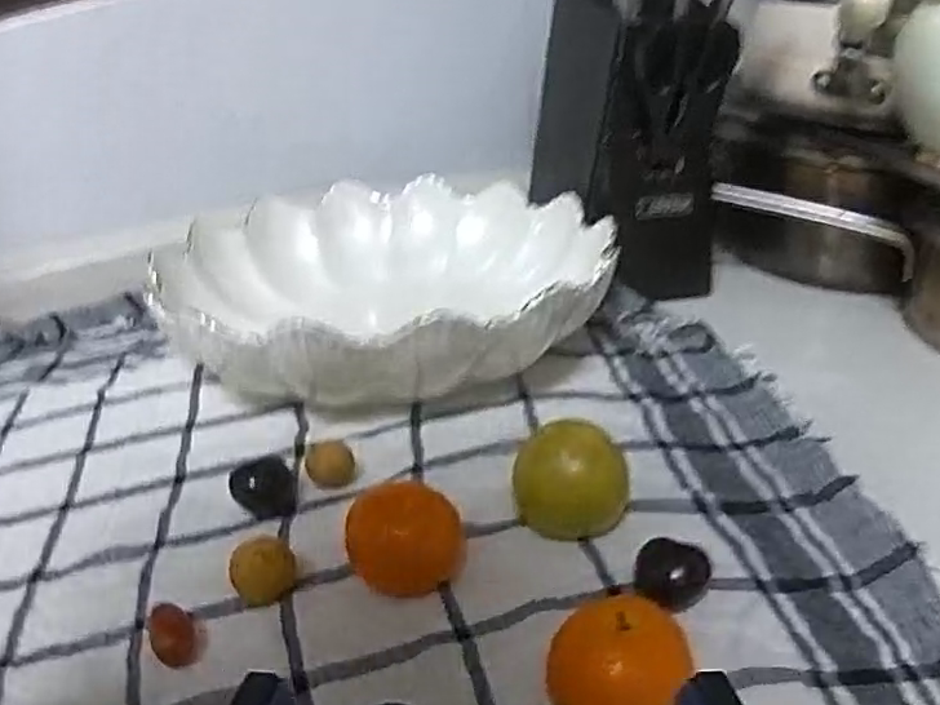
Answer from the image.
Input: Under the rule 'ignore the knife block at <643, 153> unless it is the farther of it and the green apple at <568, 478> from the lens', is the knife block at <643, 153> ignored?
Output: No
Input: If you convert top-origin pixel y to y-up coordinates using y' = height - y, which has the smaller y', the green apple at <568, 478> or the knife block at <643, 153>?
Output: The green apple
